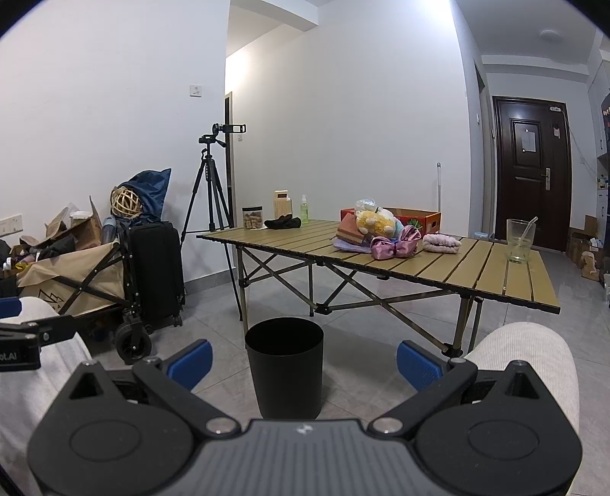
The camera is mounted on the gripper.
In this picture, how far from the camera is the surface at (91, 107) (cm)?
approximately 104.6 centimetres
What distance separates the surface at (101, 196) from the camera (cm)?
approximately 125.2 centimetres
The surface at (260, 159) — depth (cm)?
approximately 311.1 centimetres
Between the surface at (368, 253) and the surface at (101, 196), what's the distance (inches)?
approximately 58.3 inches
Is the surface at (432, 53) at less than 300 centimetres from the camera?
yes
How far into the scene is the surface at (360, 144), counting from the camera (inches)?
approximately 86.8 inches
